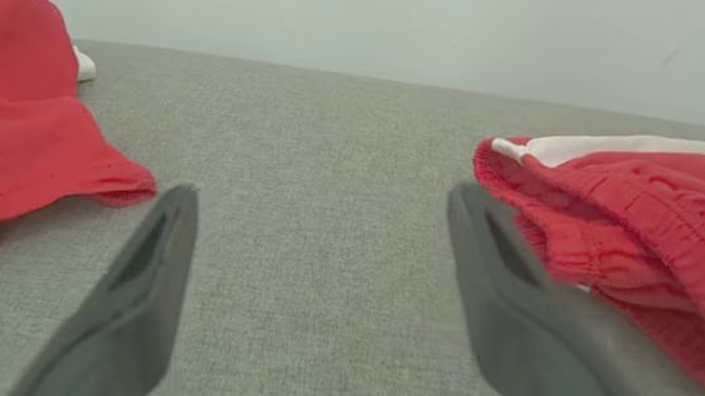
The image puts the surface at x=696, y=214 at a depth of 222 mm.
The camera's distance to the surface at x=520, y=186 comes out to 277 mm.
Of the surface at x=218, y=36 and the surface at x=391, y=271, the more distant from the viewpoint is the surface at x=218, y=36.
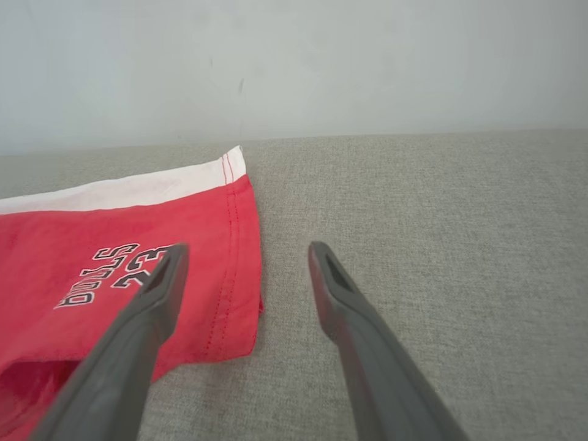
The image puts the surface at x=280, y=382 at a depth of 123 mm.
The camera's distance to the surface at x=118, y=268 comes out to 157 mm.
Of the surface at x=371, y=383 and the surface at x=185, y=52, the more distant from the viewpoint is the surface at x=185, y=52.
